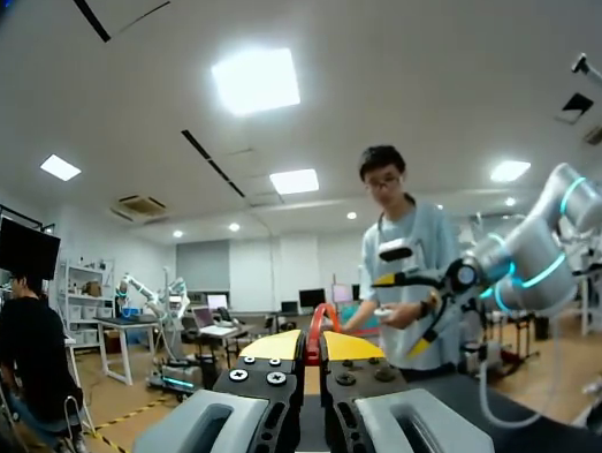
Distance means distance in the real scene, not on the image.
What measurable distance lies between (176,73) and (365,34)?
138.8 cm

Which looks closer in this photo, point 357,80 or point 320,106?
point 357,80

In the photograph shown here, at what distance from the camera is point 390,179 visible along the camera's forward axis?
816 millimetres

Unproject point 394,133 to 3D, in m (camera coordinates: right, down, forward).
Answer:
(0.996, -1.014, 2.366)

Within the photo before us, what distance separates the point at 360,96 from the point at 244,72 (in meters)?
1.01

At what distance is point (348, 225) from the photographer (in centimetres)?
505.1

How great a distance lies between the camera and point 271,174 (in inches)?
122.65

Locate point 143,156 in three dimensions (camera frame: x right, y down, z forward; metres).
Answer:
(-1.819, -0.799, 2.293)

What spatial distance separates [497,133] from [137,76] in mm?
3828

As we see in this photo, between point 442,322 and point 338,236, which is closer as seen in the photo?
point 442,322

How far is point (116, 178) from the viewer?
258.1 centimetres

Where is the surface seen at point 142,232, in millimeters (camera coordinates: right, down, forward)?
(-3462, 120, 4500)

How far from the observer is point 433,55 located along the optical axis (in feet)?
4.37

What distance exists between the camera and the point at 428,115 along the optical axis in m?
2.05

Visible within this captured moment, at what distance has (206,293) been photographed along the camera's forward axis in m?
5.06

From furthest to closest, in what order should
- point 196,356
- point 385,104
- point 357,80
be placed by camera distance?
point 196,356 → point 385,104 → point 357,80

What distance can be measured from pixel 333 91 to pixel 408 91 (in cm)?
67.2

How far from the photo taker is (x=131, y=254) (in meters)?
4.41

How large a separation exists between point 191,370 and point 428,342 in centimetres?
248.9

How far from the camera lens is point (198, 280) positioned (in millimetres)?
5063

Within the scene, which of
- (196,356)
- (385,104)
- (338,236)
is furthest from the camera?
(338,236)

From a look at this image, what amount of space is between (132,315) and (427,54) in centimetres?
420.0

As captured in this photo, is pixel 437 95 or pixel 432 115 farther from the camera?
pixel 432 115
